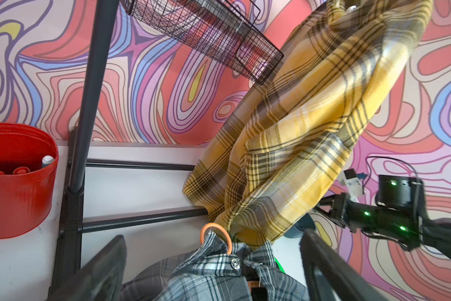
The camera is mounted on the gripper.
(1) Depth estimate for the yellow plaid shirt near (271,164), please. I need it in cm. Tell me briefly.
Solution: The yellow plaid shirt near (271,164) sits 31.5cm from the camera.
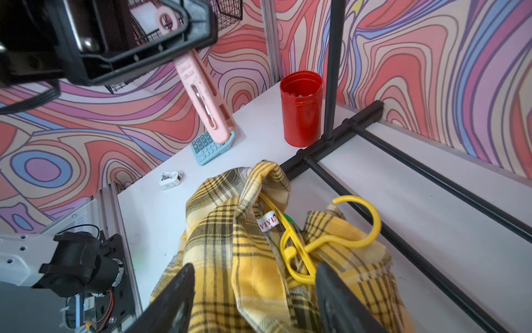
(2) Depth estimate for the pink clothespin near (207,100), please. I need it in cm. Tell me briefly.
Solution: The pink clothespin near (207,100) sits 12.1cm from the camera.
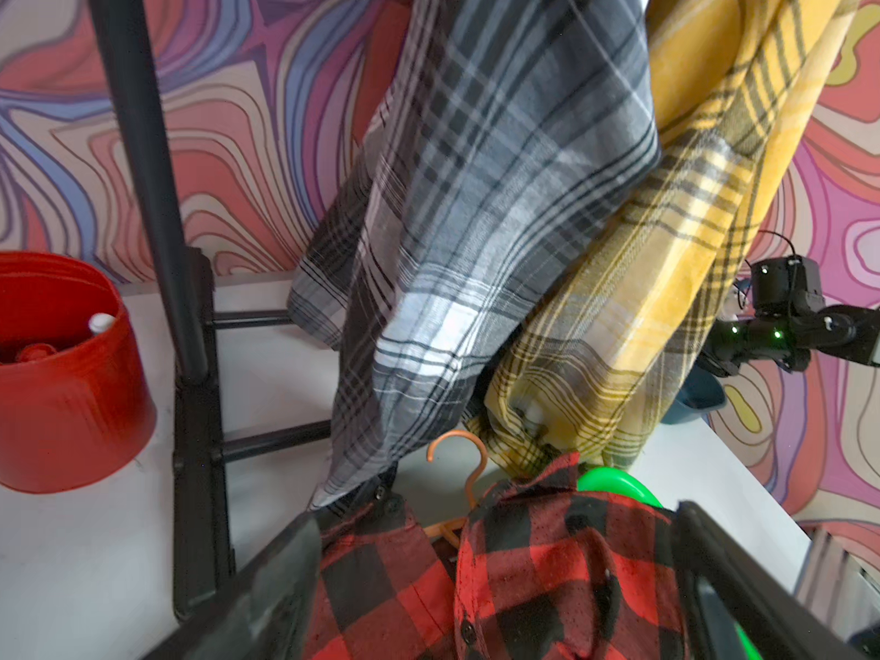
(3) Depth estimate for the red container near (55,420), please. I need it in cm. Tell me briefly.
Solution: The red container near (55,420) sits 25.5cm from the camera.
